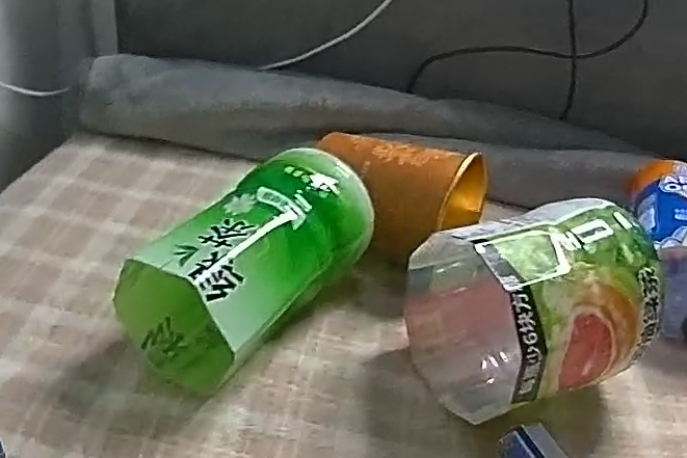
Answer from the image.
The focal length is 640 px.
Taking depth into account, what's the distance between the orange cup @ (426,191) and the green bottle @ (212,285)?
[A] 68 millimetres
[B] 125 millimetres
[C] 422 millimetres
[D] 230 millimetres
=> B
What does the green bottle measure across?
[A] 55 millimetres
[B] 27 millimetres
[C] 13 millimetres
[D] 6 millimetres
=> A
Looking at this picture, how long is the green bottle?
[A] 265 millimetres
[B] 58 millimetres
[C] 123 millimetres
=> C
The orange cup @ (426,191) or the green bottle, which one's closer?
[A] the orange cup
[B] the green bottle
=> B
